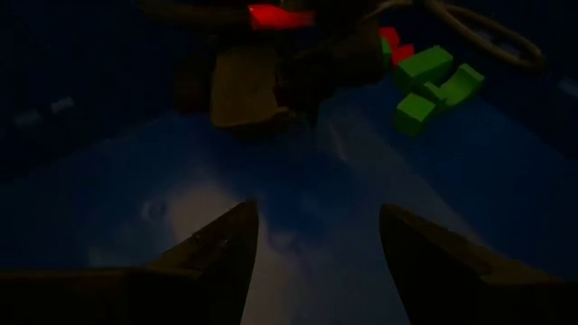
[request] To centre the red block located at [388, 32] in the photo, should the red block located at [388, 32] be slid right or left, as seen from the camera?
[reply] left
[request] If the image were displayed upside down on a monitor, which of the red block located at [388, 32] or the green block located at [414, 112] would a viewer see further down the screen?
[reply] the red block
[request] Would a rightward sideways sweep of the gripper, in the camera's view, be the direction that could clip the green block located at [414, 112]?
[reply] yes
